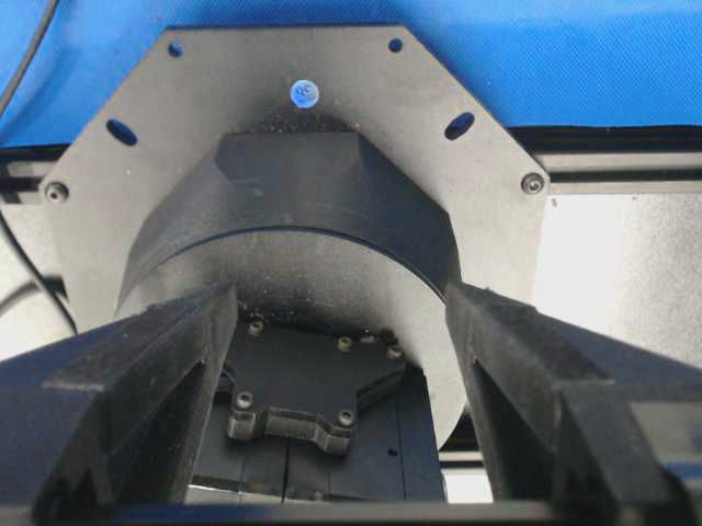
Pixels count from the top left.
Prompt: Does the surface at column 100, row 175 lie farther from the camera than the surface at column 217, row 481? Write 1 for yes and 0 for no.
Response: 1

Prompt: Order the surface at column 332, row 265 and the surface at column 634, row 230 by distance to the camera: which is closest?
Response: the surface at column 332, row 265

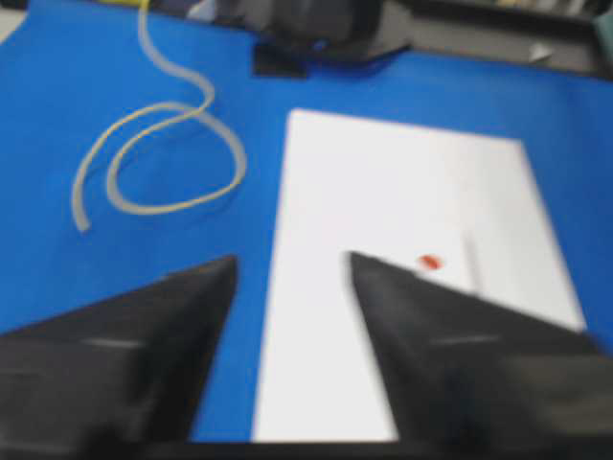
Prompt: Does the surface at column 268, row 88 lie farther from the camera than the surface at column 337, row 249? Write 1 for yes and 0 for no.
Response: 1

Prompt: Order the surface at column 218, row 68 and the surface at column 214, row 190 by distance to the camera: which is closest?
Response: the surface at column 214, row 190

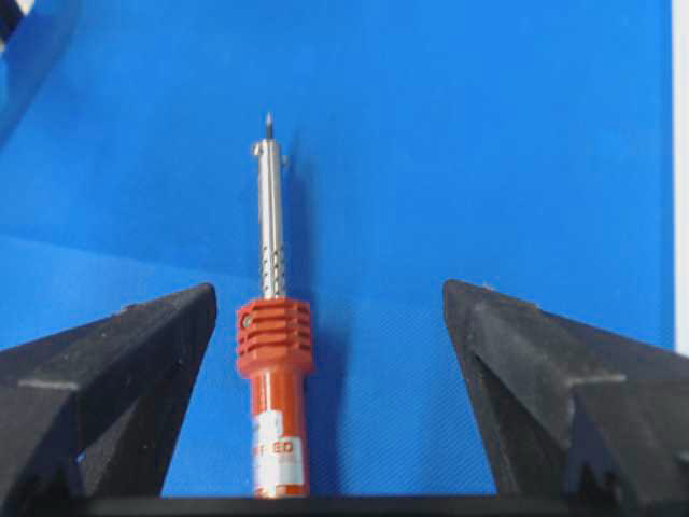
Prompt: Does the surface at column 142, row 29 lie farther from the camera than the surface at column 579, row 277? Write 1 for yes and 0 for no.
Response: 1

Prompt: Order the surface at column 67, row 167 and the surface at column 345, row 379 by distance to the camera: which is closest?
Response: the surface at column 345, row 379

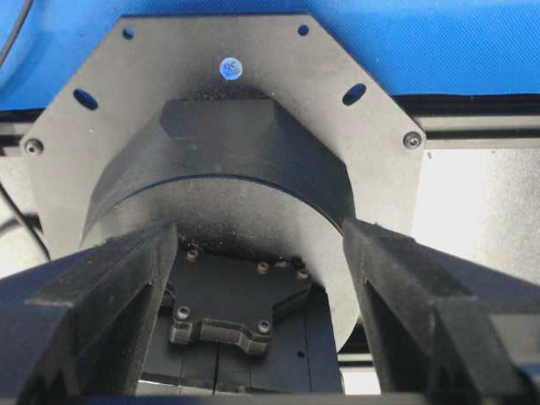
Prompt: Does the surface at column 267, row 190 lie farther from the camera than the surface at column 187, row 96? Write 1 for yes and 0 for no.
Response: 0

